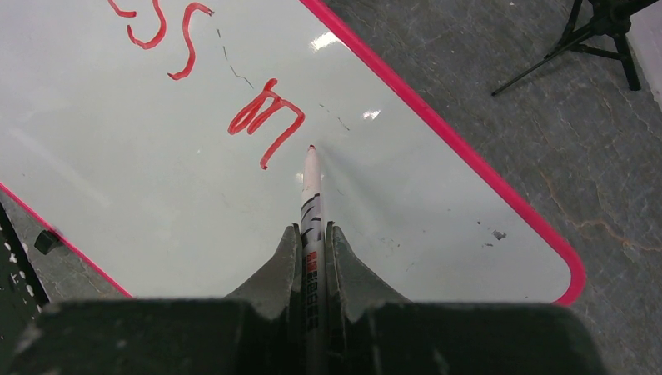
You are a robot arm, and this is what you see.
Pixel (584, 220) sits 42.2 cm from the camera.
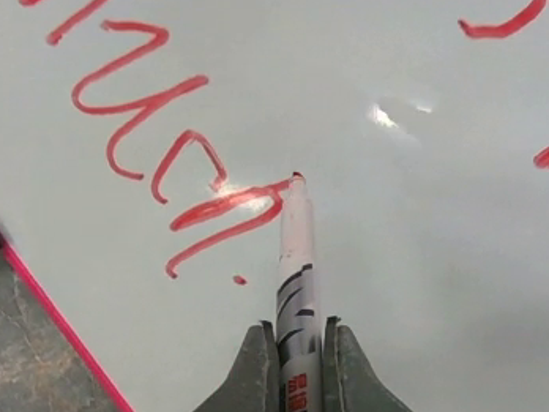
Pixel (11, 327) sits 32.9 cm from the camera.
